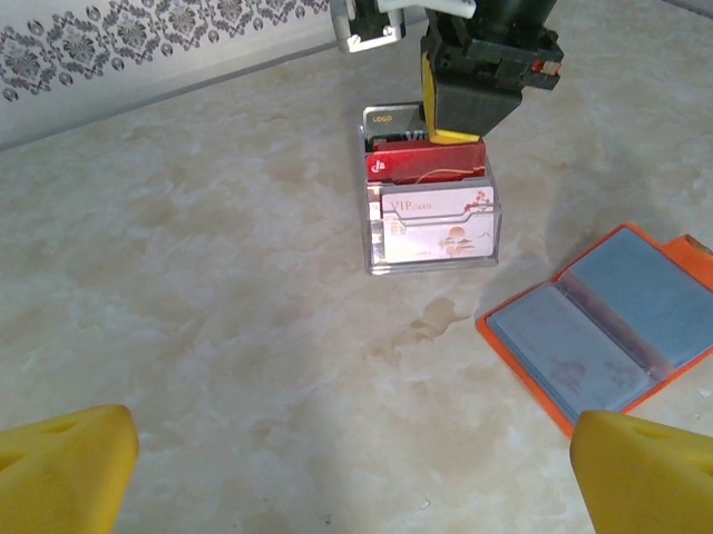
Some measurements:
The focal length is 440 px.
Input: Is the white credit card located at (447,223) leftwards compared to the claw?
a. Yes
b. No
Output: b
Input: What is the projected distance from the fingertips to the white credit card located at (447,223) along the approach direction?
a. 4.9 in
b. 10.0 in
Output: b
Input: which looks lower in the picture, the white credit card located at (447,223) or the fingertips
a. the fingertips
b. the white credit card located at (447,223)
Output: a
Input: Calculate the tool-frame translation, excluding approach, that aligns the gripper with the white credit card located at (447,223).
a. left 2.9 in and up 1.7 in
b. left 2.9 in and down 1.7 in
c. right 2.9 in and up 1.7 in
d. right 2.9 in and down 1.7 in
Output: d
